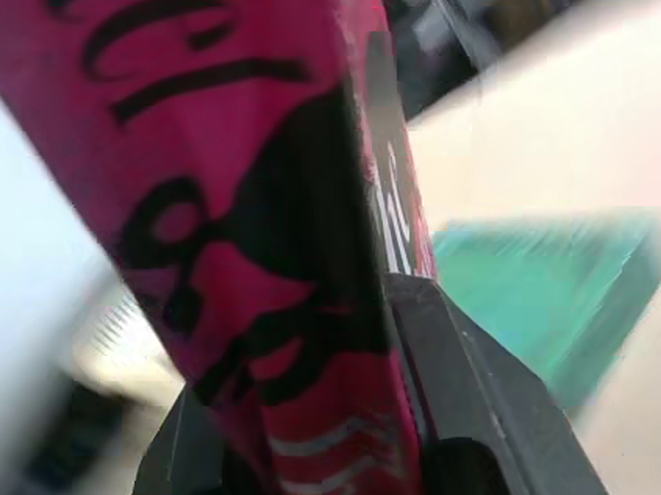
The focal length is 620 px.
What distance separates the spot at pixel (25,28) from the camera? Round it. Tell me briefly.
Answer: Along the camera's viewing axis, the spot at pixel (25,28) is 2 inches out.
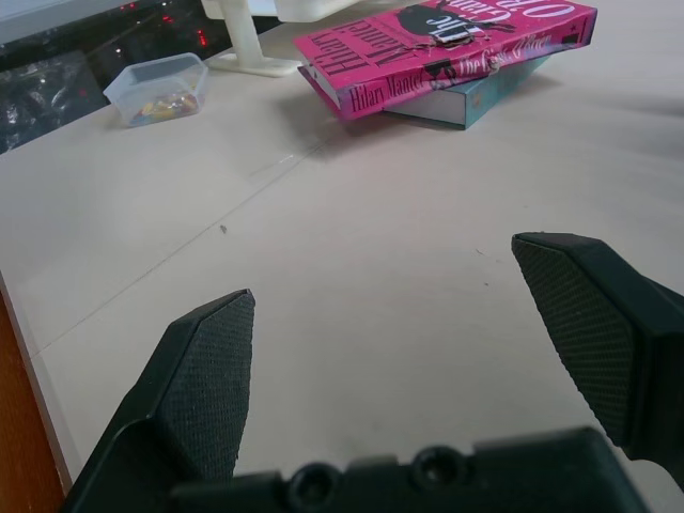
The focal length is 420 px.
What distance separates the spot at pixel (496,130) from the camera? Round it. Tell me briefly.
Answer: Along the camera's viewing axis, the spot at pixel (496,130) is 14 inches out.
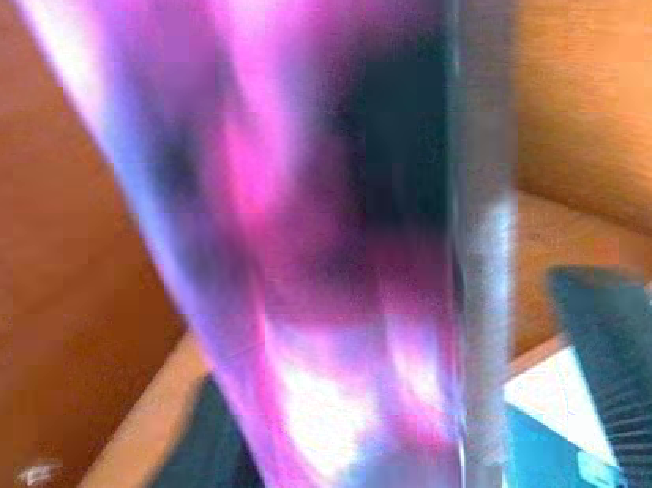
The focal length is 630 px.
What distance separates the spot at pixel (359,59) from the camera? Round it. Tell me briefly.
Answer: Along the camera's viewing axis, the spot at pixel (359,59) is 3 inches out.
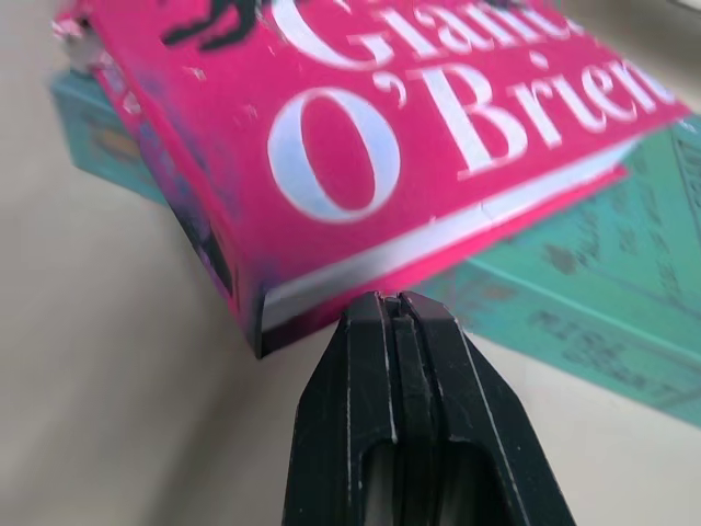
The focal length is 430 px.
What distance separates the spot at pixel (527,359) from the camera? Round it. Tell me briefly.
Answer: Along the camera's viewing axis, the spot at pixel (527,359) is 6 inches out.
